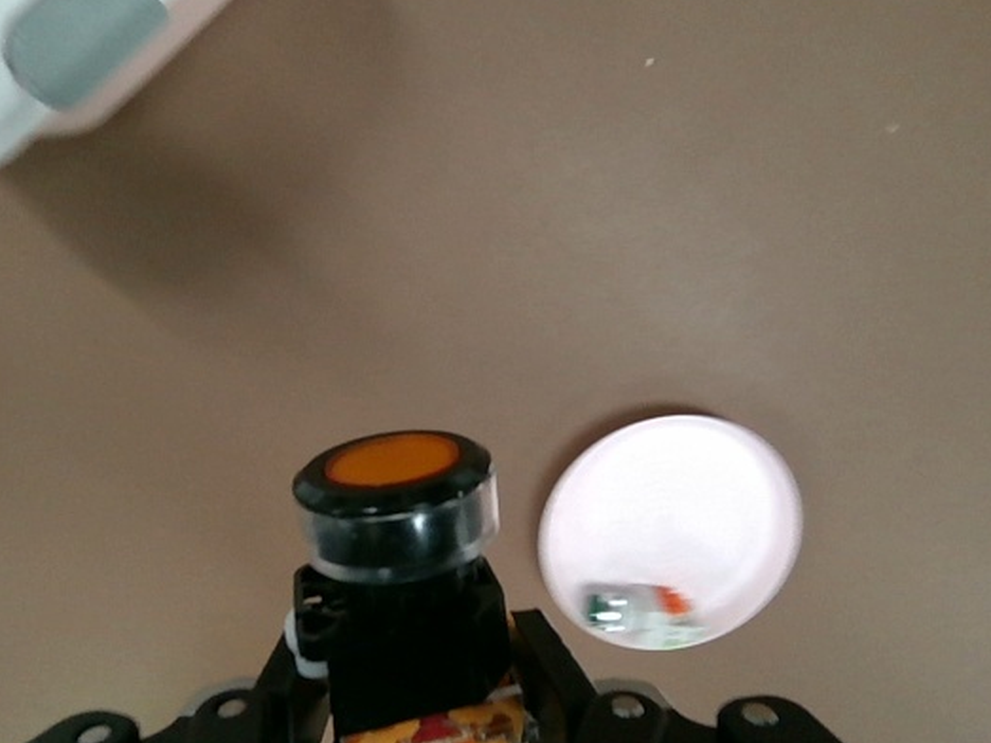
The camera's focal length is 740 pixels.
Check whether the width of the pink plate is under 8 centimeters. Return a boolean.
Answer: False
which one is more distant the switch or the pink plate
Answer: The pink plate
